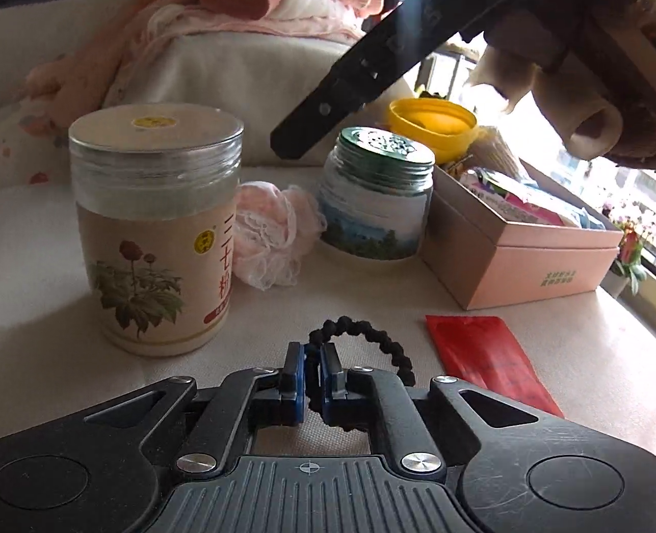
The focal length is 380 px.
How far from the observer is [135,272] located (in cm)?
13.5

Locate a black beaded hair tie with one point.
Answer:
(370, 336)

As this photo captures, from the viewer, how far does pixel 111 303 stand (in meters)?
0.145

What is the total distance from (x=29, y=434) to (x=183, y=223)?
0.305ft

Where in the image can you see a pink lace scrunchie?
(273, 240)

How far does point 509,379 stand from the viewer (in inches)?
7.67

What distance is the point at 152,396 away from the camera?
3.16 inches

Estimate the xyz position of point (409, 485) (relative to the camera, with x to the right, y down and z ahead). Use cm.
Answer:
(1.4, 3.6, 5.4)

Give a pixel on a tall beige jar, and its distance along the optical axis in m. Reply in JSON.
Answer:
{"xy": [159, 229], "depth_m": 0.128}

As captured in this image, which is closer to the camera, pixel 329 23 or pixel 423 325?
pixel 423 325

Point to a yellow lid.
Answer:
(431,127)

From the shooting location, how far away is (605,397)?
0.199 metres

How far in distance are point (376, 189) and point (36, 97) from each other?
1.574ft

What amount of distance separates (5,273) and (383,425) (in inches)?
9.38

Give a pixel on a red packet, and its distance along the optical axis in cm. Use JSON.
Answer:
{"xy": [490, 362], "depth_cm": 20.5}

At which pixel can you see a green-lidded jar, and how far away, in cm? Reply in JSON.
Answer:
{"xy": [375, 198], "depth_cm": 22.7}

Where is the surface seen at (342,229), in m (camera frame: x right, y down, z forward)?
(0.009, -0.023, 0.239)

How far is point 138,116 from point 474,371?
0.212 meters

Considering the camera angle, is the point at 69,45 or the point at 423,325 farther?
the point at 69,45

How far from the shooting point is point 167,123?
13.7 centimetres

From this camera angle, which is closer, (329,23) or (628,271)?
(329,23)

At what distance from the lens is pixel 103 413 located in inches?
2.69

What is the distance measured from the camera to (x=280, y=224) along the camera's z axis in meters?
0.225
